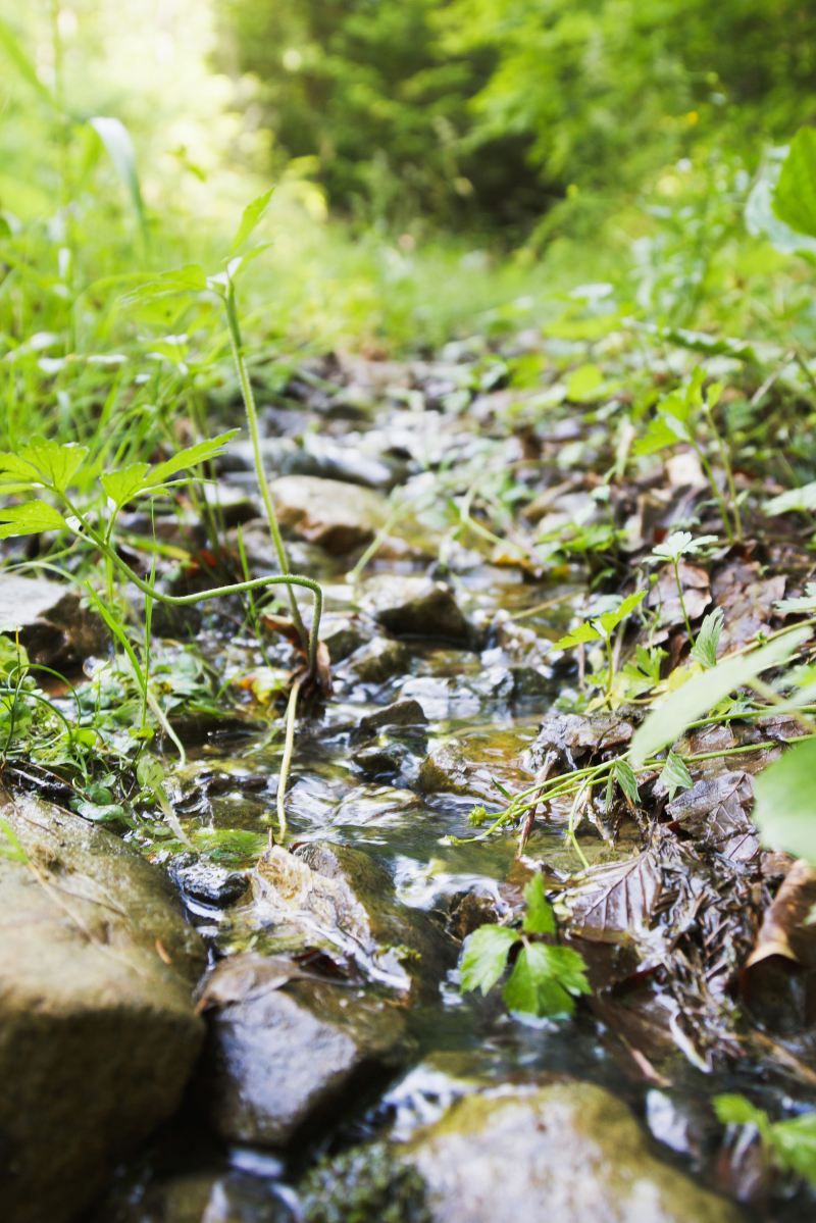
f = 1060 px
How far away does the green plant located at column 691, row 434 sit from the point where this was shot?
I'd estimate 81 centimeters.

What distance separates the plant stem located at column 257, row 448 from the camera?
Close to 72 centimeters.

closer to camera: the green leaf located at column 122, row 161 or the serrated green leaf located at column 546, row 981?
That would be the serrated green leaf.

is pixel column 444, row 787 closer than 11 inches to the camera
no

